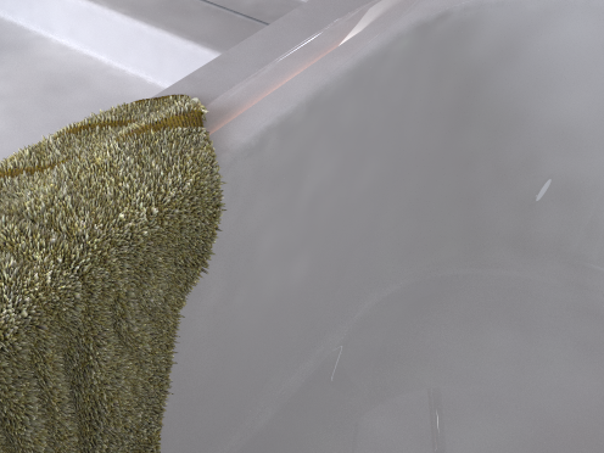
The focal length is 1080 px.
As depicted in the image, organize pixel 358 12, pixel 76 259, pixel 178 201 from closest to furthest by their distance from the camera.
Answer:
pixel 76 259 < pixel 178 201 < pixel 358 12

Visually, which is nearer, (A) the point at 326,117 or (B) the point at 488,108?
(A) the point at 326,117

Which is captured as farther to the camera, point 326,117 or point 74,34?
point 74,34

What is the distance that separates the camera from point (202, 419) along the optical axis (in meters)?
1.36

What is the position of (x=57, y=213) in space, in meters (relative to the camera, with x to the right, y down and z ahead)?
(-0.24, -0.01, 1.06)

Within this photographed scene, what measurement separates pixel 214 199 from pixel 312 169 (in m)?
0.26

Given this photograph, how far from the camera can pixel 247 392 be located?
1.43 metres

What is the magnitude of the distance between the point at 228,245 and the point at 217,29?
39.9 inches

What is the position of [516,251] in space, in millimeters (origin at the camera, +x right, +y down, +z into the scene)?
(332, 37, 1745)

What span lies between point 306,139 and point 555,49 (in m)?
0.50

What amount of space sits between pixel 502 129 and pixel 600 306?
301mm

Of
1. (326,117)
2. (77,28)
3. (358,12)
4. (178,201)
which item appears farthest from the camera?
(77,28)

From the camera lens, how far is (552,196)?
1.73 meters

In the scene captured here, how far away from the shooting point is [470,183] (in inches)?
67.5

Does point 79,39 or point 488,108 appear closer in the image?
point 488,108

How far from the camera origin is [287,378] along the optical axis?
151 cm

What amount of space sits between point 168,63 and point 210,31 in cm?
11

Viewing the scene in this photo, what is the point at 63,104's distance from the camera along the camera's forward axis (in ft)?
7.08

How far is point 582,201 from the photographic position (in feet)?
5.67

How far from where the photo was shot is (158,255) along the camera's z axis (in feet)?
3.62

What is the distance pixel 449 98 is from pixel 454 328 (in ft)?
1.11

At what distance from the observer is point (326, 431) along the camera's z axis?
1.45m

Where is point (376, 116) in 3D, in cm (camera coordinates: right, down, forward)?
(10, -15, 150)
